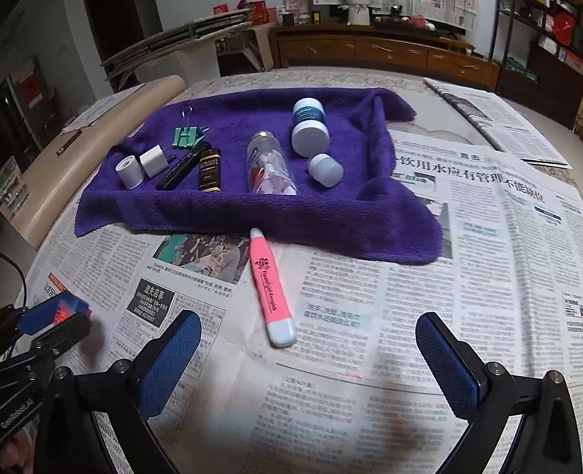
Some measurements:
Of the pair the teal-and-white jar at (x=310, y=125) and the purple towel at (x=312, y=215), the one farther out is the teal-and-white jar.
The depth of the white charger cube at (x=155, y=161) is 10.0 inches.
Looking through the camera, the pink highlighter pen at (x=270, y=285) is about 6.1 inches away.
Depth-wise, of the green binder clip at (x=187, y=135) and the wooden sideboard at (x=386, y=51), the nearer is the green binder clip.
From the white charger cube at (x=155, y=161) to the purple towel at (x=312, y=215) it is 8.2 inches.
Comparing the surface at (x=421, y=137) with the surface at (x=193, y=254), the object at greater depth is the surface at (x=421, y=137).
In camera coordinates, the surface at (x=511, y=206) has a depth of 6.9 inches.
